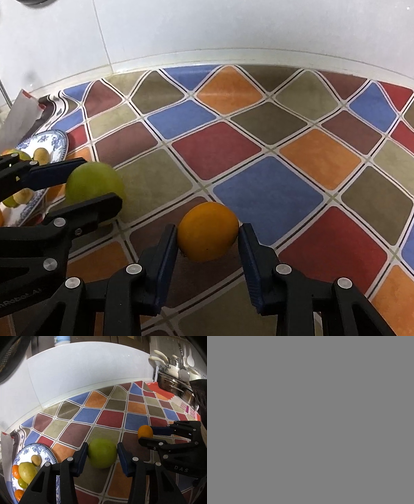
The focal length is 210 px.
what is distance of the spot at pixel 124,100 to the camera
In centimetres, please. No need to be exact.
Roughly 32 cm.
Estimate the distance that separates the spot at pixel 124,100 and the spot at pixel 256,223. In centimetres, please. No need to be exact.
Roughly 28 cm.
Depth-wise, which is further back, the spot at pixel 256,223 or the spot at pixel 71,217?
The spot at pixel 256,223.
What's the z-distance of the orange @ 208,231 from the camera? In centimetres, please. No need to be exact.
Roughly 10 cm.
